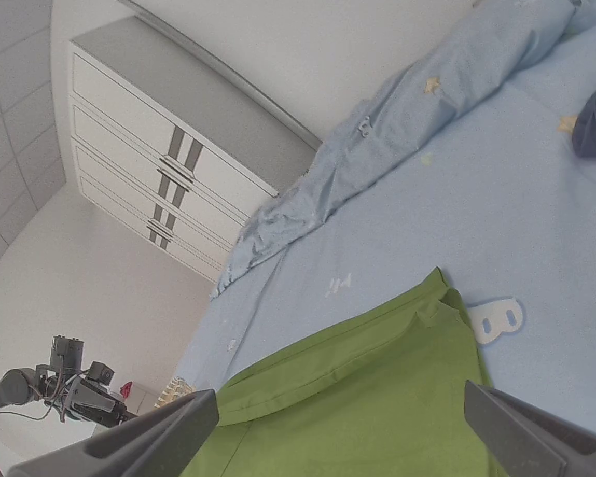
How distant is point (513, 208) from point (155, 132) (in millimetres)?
1663

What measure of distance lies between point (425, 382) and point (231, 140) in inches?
57.17

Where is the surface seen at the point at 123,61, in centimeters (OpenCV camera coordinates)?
(-97.4, -96.9, 120.6)

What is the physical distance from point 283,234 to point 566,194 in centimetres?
66.4

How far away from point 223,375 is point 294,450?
1.298 ft

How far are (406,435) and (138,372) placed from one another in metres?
3.666

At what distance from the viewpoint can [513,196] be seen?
0.194 m

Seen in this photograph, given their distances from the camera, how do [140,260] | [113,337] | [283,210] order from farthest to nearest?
[140,260], [113,337], [283,210]

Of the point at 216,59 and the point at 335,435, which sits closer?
the point at 335,435

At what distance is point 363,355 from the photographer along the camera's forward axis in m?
0.205

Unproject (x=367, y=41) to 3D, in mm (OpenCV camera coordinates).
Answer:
(317, -994, 1152)

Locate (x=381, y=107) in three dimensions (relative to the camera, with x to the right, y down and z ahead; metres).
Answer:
(0.176, -0.292, 0.543)

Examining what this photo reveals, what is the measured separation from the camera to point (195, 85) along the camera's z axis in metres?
1.414

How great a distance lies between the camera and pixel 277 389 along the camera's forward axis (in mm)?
272

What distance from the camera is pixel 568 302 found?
11.1 centimetres

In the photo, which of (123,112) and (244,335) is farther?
(123,112)

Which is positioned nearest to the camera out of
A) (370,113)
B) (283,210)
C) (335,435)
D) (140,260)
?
(335,435)

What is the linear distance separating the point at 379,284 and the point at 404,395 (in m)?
0.144

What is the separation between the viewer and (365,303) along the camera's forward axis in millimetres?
295

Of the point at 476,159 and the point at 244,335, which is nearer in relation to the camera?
the point at 476,159

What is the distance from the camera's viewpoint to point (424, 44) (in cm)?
105.1

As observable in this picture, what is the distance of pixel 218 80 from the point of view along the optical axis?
1.519 meters

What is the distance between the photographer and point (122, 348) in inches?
111.89
